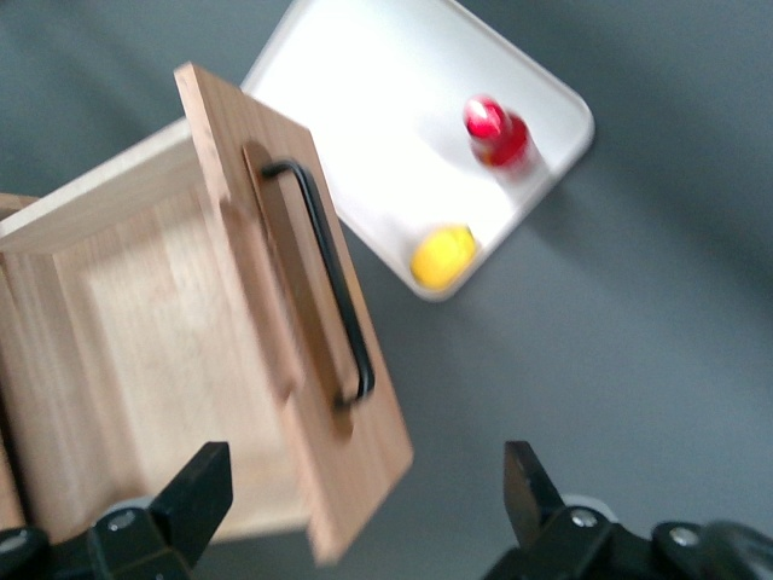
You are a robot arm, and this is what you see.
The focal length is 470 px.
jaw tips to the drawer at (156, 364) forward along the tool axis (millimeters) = 277
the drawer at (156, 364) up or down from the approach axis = down
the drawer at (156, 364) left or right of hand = left
